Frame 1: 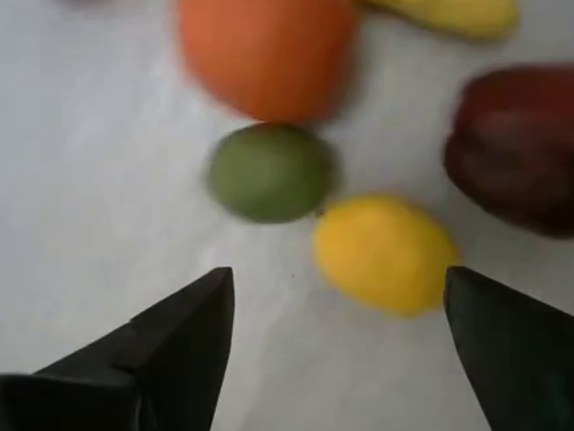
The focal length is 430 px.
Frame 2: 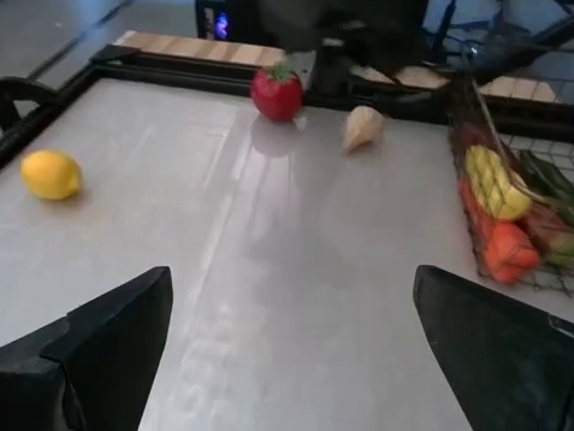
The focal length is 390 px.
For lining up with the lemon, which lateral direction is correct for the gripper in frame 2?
left
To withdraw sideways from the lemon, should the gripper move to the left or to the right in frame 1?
left
